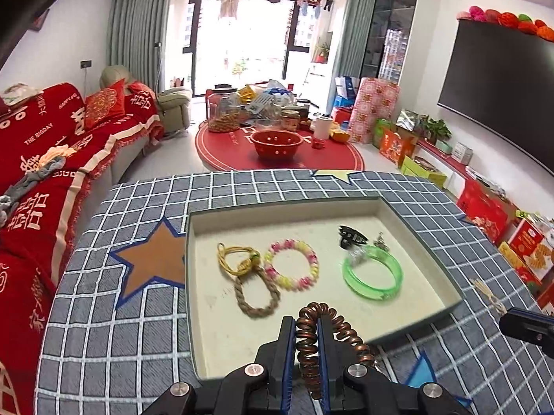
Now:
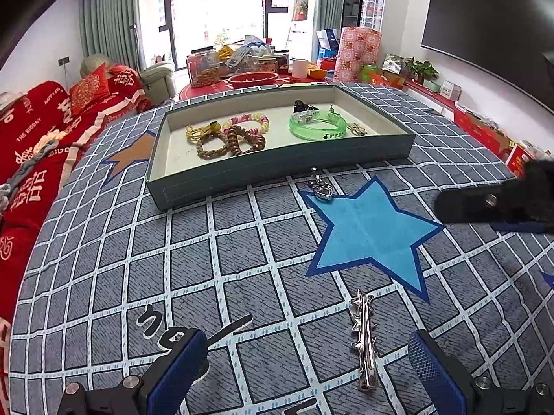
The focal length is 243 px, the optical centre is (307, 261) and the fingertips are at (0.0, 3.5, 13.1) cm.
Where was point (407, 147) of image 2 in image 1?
[454, 308]
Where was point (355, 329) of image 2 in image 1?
out of view
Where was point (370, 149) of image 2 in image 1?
[427, 319]
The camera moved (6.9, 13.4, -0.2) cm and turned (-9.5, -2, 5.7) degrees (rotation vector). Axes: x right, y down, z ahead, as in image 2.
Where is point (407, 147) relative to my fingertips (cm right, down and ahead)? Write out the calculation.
Match in image 1: (454, 308)
Lens distortion: too large to triangulate
Depth by eye ~ 25.1 cm
Right of the camera ~ 12.0 cm
Down from the camera ~ -13.6 cm
From the fingertips = (right, down, depth) - fingertips = (12.0, -13.6, 25.1) - (0.0, 3.5, 13.1) = (12.0, -17.1, 12.0) cm
If I closed now, would that point be between the fingertips? no
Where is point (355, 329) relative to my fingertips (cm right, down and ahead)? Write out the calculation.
Match in image 1: out of view, so can't triangulate
Depth by eye ~ 13.9 cm
Right of the camera ~ 2.8 cm
Down from the camera ~ 4.1 cm
From the fingertips = (right, down, depth) - fingertips = (2.8, 4.1, 13.9) - (0.0, 3.5, 13.1) = (2.8, 0.6, 0.8) cm
If I closed now, would that point be between the fingertips? maybe
